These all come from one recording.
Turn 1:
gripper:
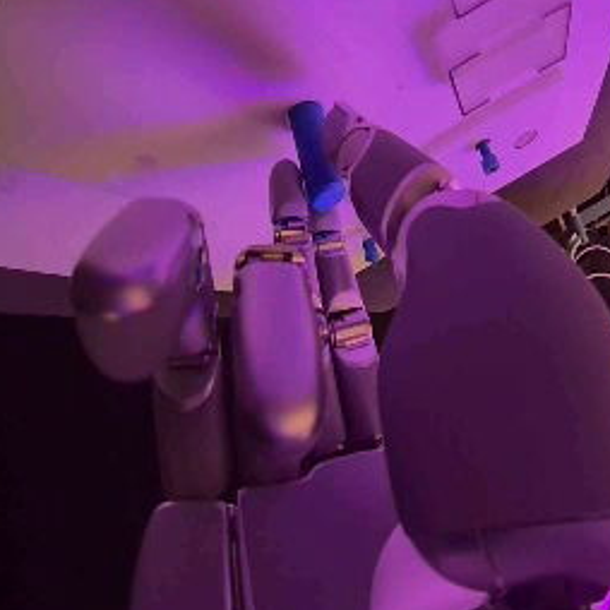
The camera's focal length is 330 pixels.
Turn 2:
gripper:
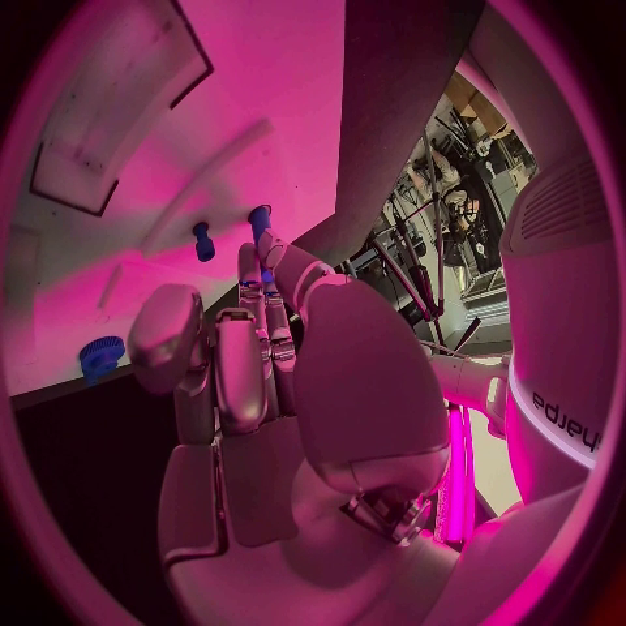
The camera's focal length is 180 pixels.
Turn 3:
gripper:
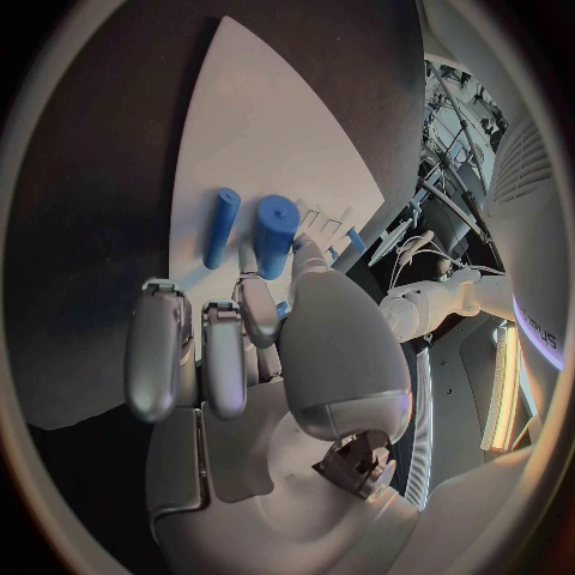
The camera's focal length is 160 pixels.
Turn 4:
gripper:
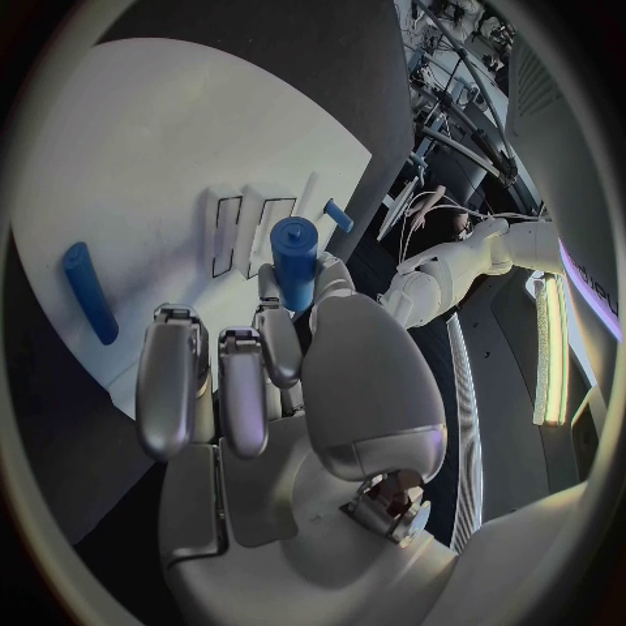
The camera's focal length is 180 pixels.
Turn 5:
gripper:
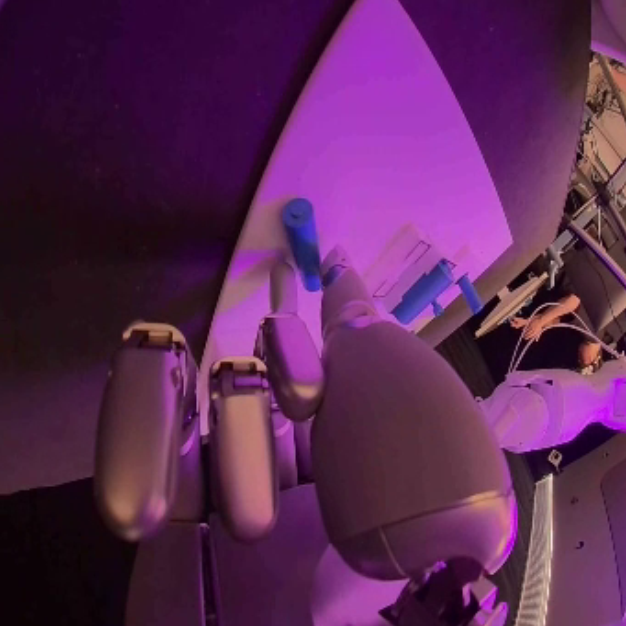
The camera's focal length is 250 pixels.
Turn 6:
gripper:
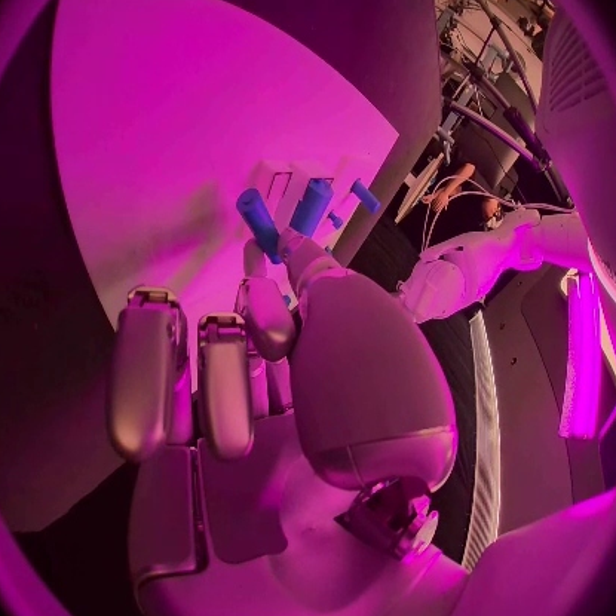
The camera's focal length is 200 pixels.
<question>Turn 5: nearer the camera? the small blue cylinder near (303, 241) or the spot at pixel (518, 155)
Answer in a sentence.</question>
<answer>Looking at the small blue cylinder near (303, 241) and the spot at pixel (518, 155), what sits nearer the lens is the small blue cylinder near (303, 241).</answer>
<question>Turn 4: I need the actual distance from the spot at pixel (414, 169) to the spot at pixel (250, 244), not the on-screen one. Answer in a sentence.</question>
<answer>The spot at pixel (250, 244) lies at a distance from the spot at pixel (414, 169) of about 174.2 centimeters.</answer>
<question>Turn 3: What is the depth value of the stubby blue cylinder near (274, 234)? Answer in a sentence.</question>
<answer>The z-distance from the camera to the stubby blue cylinder near (274, 234) is 10.9 centimeters.</answer>
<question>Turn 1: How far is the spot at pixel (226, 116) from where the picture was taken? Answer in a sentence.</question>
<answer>The estimated depth of the spot at pixel (226, 116) from the camera is 13.9 centimeters.</answer>
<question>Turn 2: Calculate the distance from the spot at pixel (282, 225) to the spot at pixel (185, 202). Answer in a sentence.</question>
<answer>The real-world distance between the spot at pixel (282, 225) and the spot at pixel (185, 202) is approximately 11.4 centimeters.</answer>
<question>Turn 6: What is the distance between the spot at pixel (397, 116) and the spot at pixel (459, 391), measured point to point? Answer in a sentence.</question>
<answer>A straight line from the spot at pixel (397, 116) to the spot at pixel (459, 391) would be 214.8 centimeters long.</answer>
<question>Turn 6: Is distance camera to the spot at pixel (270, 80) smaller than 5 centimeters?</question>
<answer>No</answer>
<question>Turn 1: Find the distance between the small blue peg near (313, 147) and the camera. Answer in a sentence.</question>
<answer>Seen from the camera, the small blue peg near (313, 147) lies at a depth of 12.8 centimeters.</answer>
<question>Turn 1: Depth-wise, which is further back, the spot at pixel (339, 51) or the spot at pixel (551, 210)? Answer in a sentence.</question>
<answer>Ranking the spot at pixel (339, 51) and the spot at pixel (551, 210) by depth, the farther comes out as the spot at pixel (551, 210).</answer>
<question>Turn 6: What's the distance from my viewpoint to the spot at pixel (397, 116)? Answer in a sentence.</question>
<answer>The z-distance from the camera to the spot at pixel (397, 116) is 21.5 centimeters.</answer>
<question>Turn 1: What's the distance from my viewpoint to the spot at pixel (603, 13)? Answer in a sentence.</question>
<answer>Along the camera's viewing axis, the spot at pixel (603, 13) is 9.9 centimeters out.</answer>
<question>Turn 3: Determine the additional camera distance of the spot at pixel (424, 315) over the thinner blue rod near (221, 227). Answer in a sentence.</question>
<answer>Along the optical axis, the spot at pixel (424, 315) is offset behind the thinner blue rod near (221, 227) by 20.7 centimeters.</answer>
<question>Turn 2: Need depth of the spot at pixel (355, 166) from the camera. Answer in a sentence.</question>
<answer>The range from the camera to the spot at pixel (355, 166) is 16.2 centimeters.</answer>
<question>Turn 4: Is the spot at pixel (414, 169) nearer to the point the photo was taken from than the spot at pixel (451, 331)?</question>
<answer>Yes</answer>
